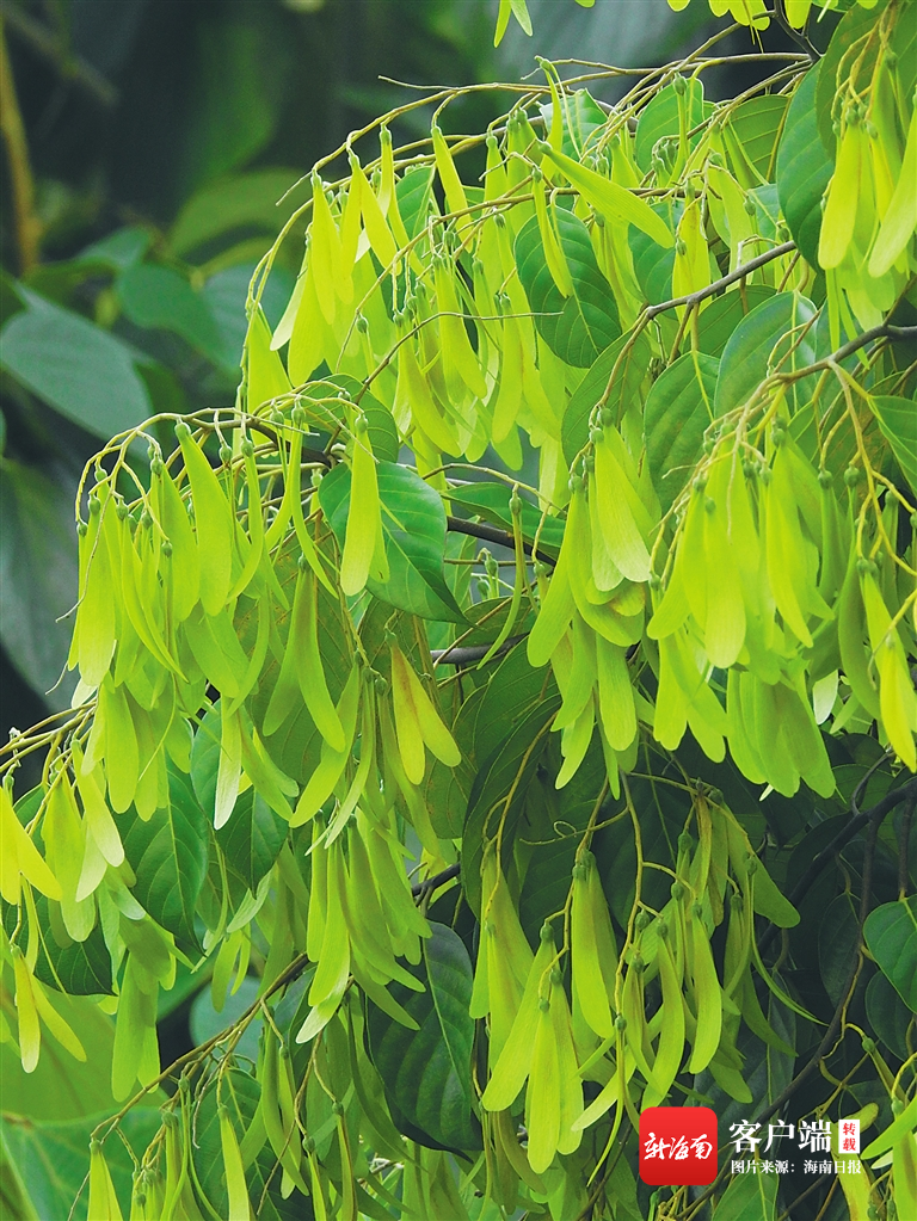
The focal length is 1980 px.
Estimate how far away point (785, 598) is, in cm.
58.6
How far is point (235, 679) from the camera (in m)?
0.682
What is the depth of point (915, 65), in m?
0.629
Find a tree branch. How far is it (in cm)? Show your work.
Position in the image: (721, 282)
Edge pixels: (647, 318), (795, 245)
Size in pixels = sqrt((795 - 647)^2 + (318 - 245)^2) = 165 px
True size ≈ 5.9 cm
Distance from the camera = focal length * true size / size in pixels = 1980 * 5.9 / 165 = 70.8 cm
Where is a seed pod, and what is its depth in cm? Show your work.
Position in the image: (208, 524)
Edge pixels: (185, 424), (222, 606)
Size in pixels = sqrt((222 - 185)^2 + (606 - 424)^2) = 186 px
True size ≈ 6.4 cm
Distance from the camera = focal length * true size / size in pixels = 1980 * 6.4 / 186 = 68.1 cm
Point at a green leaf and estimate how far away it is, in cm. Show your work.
Position in the image: (434, 1046)
Edge pixels: (431, 920), (436, 1144)
Size in pixels = sqrt((436 - 431)^2 + (1144 - 920)^2) = 224 px
True size ≈ 8.7 cm
Distance from the camera = focal length * true size / size in pixels = 1980 * 8.7 / 224 = 76.9 cm
